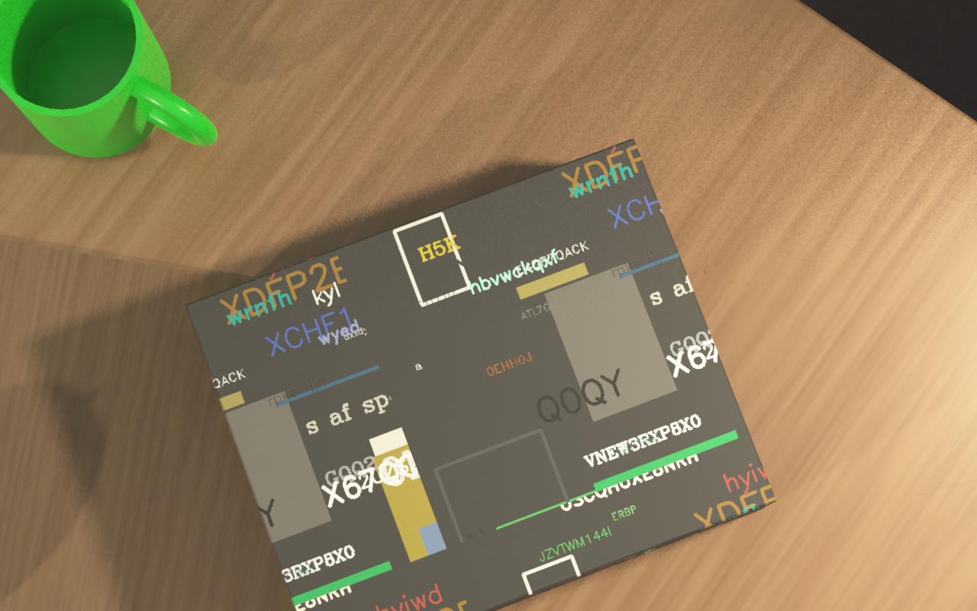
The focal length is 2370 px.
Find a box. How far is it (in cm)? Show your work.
Position in the image: (482, 398)
Edge pixels: (252, 490), (705, 321)
Size in pixels = √((705 − 252)² + (490 − 321)²) = 483 px
Real size ≈ 20.9 cm
Distance = focal length × real size ÷ size in pixels = 2370 × 20.9 ÷ 483 = 102.6 cm
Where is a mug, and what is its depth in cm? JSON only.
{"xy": [85, 69], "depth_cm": 111.0}
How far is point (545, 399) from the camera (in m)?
1.027
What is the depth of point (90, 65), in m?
1.110
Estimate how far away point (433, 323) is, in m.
1.032
